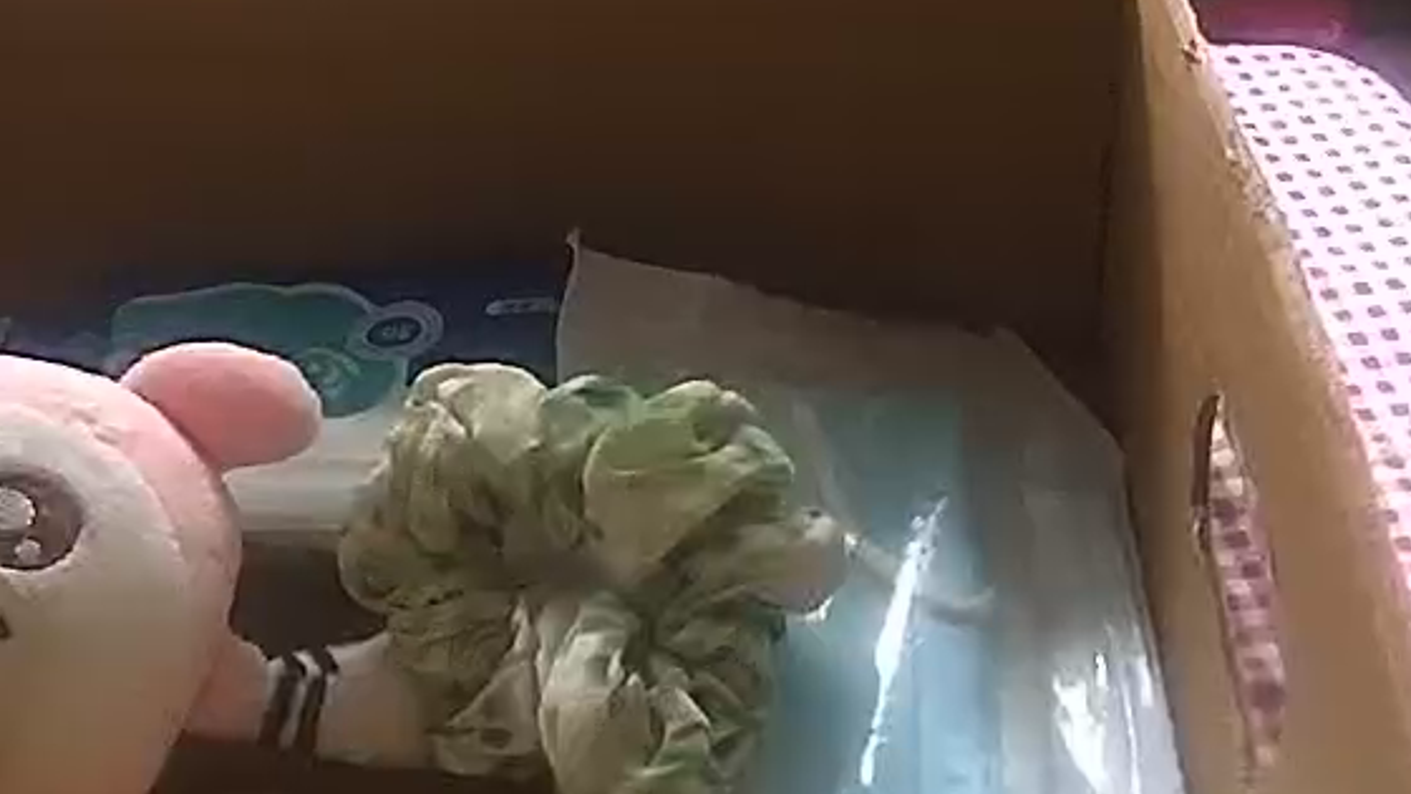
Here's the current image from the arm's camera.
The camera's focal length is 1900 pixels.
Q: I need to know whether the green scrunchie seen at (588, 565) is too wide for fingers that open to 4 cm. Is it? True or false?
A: True
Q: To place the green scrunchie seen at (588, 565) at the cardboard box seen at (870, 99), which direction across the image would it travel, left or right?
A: Right
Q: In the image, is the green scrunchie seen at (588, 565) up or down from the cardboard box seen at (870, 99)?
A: Down
